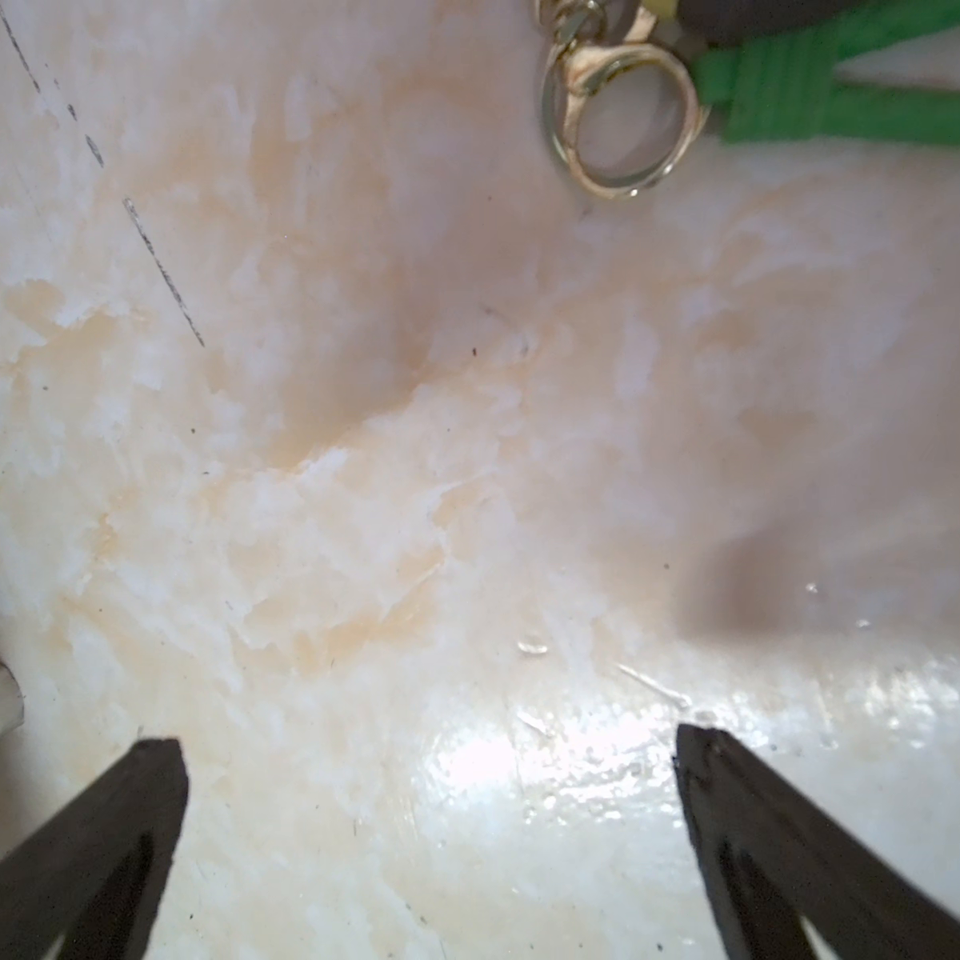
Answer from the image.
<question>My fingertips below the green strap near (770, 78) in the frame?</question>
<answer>Yes</answer>
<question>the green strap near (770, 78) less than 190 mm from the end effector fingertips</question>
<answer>Yes</answer>
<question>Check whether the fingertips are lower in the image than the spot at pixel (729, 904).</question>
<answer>No</answer>
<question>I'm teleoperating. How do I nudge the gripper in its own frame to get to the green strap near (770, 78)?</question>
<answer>Right 53 mm / up 102 mm / forward 39 mm</answer>
